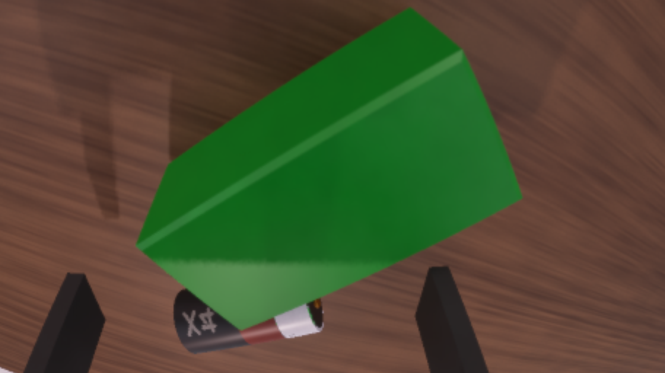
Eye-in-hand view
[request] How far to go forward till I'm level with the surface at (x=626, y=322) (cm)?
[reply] 2.3 centimeters.
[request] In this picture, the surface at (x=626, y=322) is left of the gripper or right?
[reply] Right.
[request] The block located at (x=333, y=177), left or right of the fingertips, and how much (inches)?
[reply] Right: 0.7 inches.
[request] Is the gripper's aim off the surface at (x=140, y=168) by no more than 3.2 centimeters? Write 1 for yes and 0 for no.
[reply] 0
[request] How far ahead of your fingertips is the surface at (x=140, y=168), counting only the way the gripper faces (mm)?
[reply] 25 millimeters.
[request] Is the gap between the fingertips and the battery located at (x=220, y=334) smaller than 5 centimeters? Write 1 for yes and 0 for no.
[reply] 1
